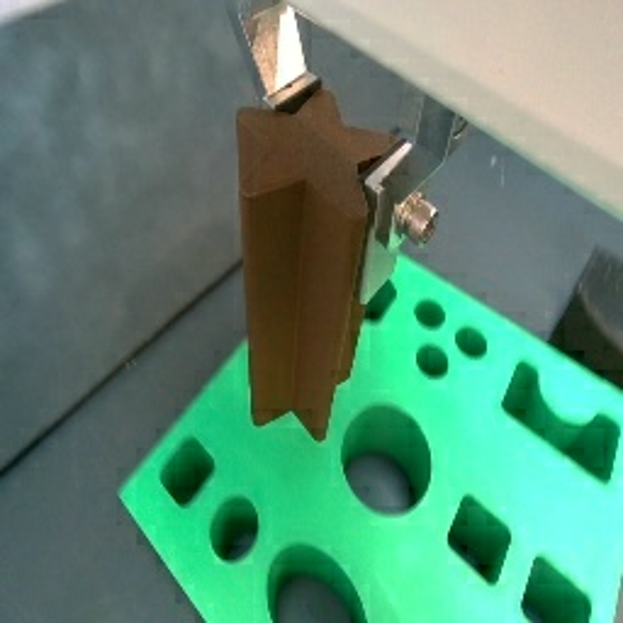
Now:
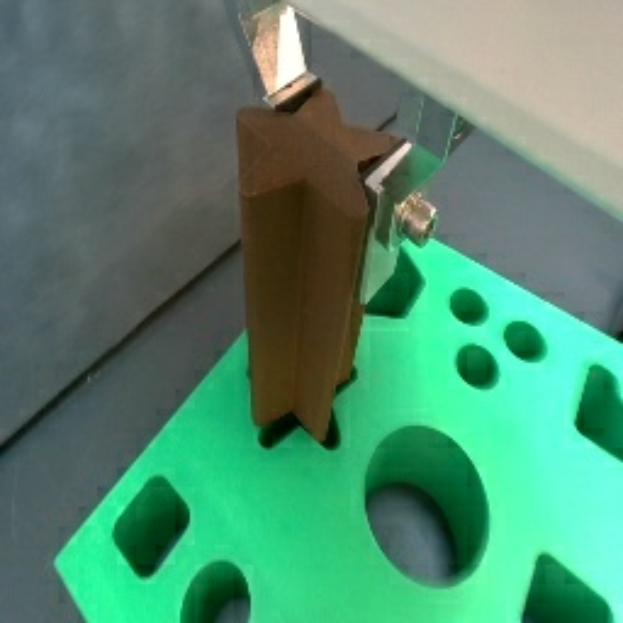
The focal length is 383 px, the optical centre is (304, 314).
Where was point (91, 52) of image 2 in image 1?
[130, 101]
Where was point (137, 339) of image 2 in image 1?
[165, 334]
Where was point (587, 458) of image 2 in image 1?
[508, 430]
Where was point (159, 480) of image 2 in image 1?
[190, 439]
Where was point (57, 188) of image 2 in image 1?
[103, 213]
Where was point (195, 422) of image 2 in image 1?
[217, 399]
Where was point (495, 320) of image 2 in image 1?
[449, 325]
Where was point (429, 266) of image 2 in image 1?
[401, 282]
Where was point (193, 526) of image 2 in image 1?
[217, 473]
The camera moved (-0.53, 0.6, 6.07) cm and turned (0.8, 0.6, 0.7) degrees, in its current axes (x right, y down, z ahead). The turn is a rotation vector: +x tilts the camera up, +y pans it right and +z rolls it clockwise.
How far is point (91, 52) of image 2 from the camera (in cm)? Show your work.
Same point in image 1: (130, 101)
Lens distortion: small, but non-square pixels can throw off triangulation
Depth ≈ 26.0 cm
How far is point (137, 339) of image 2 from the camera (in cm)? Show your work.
Same point in image 1: (165, 334)
Lens distortion: small
With the camera's turn undone = (165, 334) rotated by (-0.8, -0.6, -0.7) degrees = (161, 341)
Shift in x = 161 - 137 = 24 px
Pixels from centre = 161 - 304 = -143 px
Depth = (focal length × move right - pixels from centre × move ahead) / shift = (383 × (-0.53) - (-143) × 6.07) / 24 = (-202.99 - (-868.01)) / 24 = 665.02 / 24 = 27.7 cm
